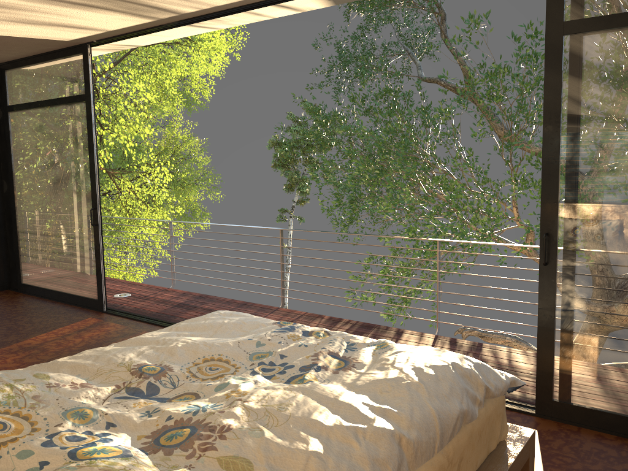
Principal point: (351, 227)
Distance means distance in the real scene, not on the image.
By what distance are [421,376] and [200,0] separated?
2.83 m

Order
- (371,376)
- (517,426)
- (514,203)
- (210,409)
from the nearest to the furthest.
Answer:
(210,409)
(371,376)
(517,426)
(514,203)

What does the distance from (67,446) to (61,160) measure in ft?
15.2

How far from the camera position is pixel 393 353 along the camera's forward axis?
2159 mm

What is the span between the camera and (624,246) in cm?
261

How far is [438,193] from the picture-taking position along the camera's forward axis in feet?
36.7

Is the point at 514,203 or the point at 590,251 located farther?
the point at 514,203

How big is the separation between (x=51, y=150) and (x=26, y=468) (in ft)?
15.9

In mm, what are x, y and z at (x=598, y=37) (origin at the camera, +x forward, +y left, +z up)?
(2587, -1177, 908)

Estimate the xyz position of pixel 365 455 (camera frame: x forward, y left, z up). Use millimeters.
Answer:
(1461, -37, -616)

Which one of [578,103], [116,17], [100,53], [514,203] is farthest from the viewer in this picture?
[514,203]

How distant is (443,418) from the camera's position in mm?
1734

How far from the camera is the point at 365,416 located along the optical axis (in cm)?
162

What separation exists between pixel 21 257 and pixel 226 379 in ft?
16.8

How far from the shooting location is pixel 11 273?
619 cm

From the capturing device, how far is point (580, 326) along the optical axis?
2760mm

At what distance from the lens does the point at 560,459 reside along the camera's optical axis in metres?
2.49

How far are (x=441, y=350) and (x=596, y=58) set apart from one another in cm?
159

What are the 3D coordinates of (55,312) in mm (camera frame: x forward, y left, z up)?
(5184, 2836, -814)

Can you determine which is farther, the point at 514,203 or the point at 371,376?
the point at 514,203

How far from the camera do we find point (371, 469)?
143cm

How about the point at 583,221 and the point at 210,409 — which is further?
the point at 583,221

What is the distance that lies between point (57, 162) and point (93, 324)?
173 cm
